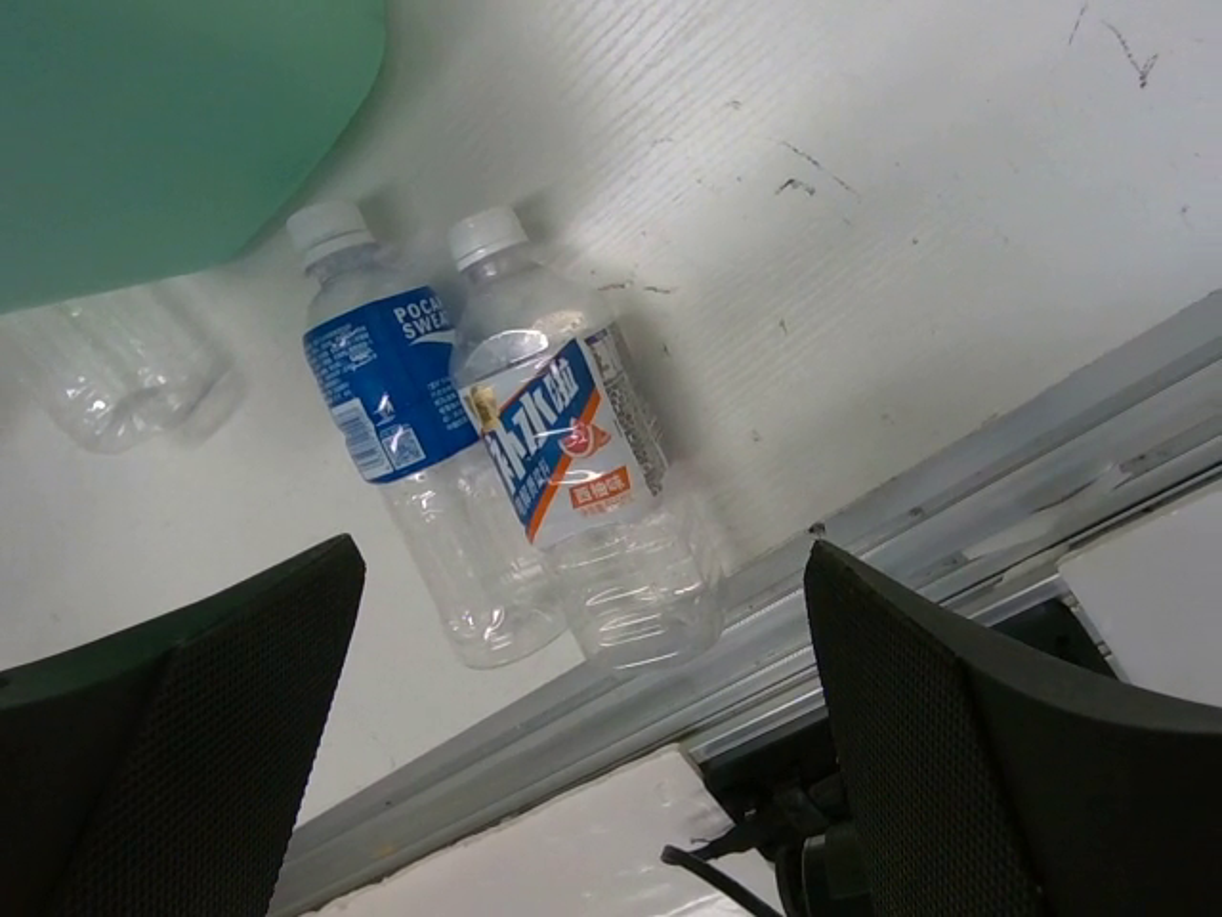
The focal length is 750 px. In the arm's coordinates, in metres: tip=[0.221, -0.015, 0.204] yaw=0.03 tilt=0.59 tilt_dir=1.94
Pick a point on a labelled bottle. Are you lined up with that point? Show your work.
Labelled bottle: at (379, 339)
Going straight down, the gripper lands at: (697, 366)
Offset right in the image ≈ -0.121 m
Offset up in the image ≈ 0.017 m
Image right, in the arm's axes = (cos(yaw), sin(yaw)) = (cos(0.03), sin(0.03)) = (1.000, 0.030)
Image up, in the arm's axes = (-sin(yaw), cos(yaw)) = (-0.030, 1.000)
Move = offset right × image right + offset up × image up = -0.121 × (1.000, 0.030) + 0.017 × (-0.030, 1.000) = (-0.122, 0.013) m
Target = tip + move = (0.221, -0.015) + (-0.122, 0.013) = (0.099, -0.002) m
Distance to move = √((-0.122)² + 0.013²) = 0.123 m
Lined up (within 0.02 m)? 0.123 ≥ 0.02, so no
